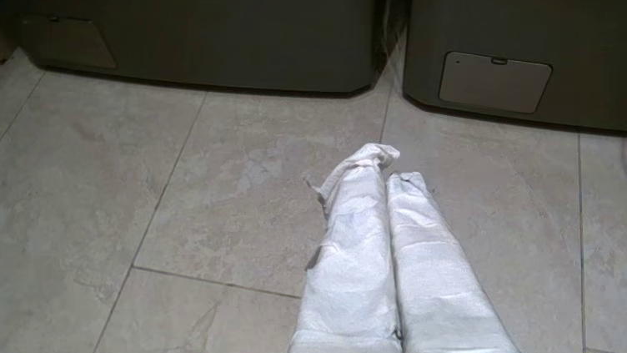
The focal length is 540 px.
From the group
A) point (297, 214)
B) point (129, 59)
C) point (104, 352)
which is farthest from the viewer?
point (129, 59)

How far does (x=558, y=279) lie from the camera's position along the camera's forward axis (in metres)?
0.806

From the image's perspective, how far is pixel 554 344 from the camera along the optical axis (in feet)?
2.456

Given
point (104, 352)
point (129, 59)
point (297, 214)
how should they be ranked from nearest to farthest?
1. point (104, 352)
2. point (297, 214)
3. point (129, 59)

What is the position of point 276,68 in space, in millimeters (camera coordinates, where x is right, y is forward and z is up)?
(-67, 997, 194)

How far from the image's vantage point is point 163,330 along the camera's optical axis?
81.1 cm

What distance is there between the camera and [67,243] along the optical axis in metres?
0.912

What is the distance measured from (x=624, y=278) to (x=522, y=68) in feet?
1.192

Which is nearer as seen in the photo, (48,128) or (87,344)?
(87,344)

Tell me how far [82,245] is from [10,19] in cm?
45.1

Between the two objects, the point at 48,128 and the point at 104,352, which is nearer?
the point at 104,352

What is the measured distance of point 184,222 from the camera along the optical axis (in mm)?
920

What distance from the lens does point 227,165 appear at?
984 mm

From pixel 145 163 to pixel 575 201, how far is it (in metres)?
0.754

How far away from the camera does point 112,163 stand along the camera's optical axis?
3.295 ft

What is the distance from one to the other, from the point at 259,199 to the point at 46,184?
0.391 m

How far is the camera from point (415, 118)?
3.322ft

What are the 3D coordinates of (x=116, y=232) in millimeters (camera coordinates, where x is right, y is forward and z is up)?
(-332, 918, -95)

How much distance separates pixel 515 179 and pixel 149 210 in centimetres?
63.1

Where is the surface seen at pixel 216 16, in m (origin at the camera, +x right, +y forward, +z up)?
(-0.159, 0.914, 0.262)

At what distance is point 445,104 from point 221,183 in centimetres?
42.5

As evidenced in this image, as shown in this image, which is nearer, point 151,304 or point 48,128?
point 151,304

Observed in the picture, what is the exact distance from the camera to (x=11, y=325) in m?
0.834
